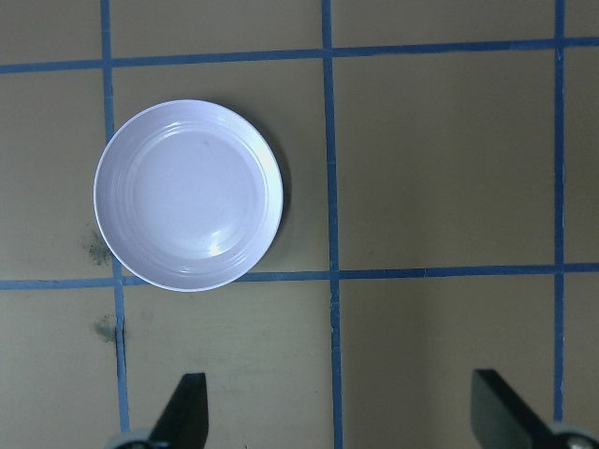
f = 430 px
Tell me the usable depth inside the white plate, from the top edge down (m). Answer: 0.023 metres
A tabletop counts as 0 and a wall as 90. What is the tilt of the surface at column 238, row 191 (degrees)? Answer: 0 deg
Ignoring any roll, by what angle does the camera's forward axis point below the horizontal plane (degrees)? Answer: 86 deg
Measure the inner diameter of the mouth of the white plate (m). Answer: 0.184 metres
